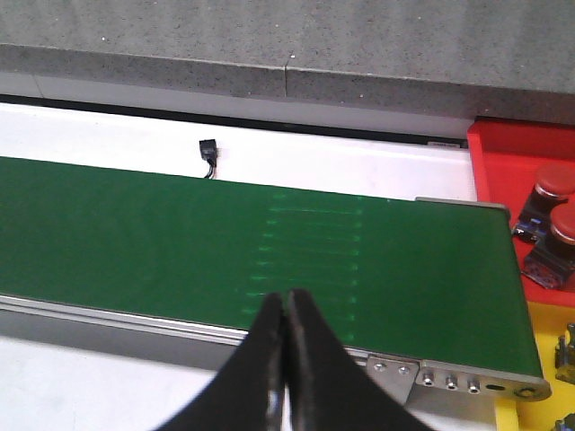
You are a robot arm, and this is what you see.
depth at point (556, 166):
0.402 metres
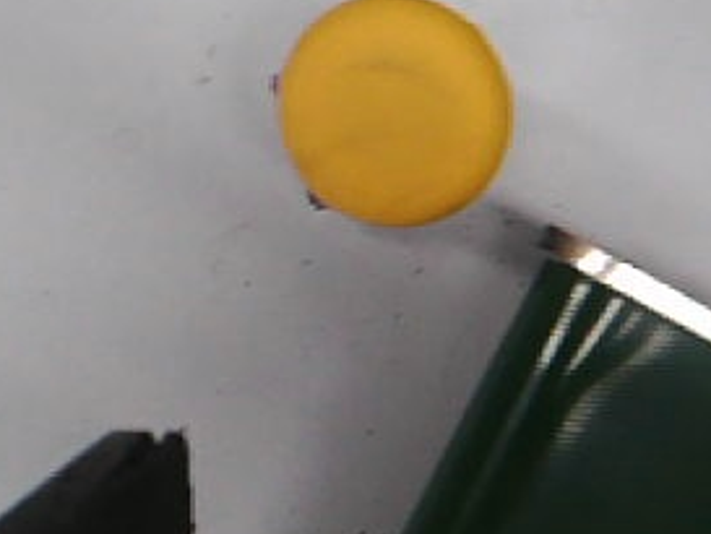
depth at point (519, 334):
0.223 metres
